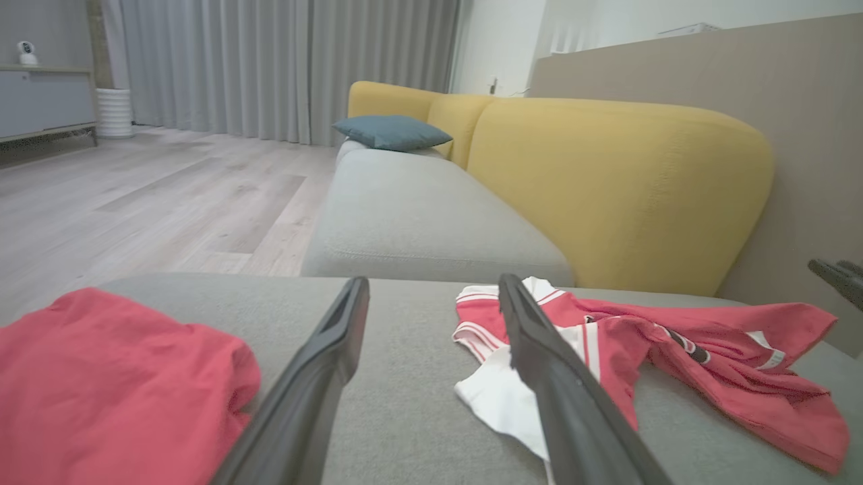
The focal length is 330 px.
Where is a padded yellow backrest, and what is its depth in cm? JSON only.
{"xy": [636, 179], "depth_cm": 62.6}
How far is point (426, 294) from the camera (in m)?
0.425
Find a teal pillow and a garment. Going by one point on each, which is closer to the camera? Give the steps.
Teal pillow: at (400, 133), depth ≈ 162.2 cm
Garment: at (130, 384), depth ≈ 20.1 cm
Compare the depths: 20.1 < 162.2
Closer: garment
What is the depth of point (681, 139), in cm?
58.0
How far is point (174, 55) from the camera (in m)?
2.915
